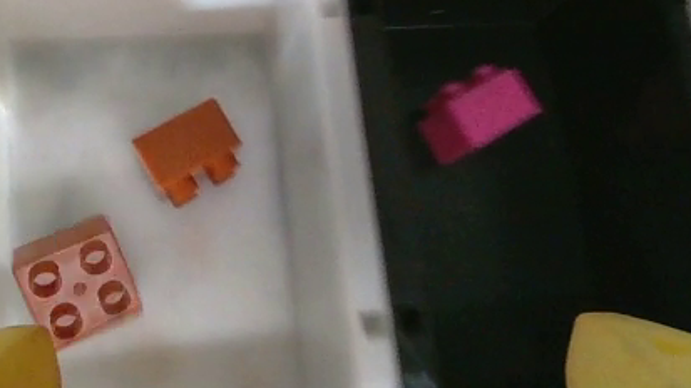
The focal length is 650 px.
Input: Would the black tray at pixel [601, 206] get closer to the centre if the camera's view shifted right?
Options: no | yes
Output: yes
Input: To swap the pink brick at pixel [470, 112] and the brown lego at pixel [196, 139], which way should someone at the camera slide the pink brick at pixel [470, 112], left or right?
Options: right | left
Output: left
